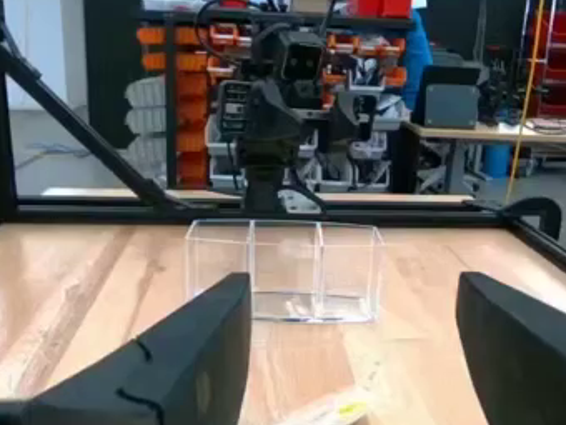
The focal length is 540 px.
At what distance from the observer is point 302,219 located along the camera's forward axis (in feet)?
2.491

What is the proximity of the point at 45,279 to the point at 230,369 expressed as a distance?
0.542m

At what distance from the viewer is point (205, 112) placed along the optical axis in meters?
2.629

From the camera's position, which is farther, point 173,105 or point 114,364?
point 173,105

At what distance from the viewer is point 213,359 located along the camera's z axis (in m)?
0.077

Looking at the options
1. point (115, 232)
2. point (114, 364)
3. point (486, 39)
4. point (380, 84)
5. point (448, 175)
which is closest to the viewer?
point (114, 364)

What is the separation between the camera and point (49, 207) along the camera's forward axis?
0.757 m

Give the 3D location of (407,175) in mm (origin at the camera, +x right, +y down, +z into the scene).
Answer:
(572, -169, 2465)

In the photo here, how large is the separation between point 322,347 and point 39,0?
4978 mm

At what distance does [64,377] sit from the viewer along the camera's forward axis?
0.412m

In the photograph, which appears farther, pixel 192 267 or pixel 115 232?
pixel 115 232

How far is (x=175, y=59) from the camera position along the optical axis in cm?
252.5

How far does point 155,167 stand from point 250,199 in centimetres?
213.7

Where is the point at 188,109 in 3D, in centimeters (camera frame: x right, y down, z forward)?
(-45.4, -50.1, 262.8)

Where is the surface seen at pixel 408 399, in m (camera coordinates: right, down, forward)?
(0.093, 0.138, 0.398)

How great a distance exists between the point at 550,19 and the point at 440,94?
2.457 meters

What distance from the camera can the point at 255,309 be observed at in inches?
20.56

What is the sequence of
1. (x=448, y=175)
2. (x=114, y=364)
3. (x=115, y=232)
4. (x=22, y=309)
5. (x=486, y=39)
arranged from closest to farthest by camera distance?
(x=114, y=364)
(x=22, y=309)
(x=115, y=232)
(x=448, y=175)
(x=486, y=39)

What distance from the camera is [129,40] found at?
11.767ft

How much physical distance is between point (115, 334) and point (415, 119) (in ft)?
6.808

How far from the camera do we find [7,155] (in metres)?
0.714

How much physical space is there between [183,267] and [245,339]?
1.729 feet

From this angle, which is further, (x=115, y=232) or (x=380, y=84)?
(x=380, y=84)
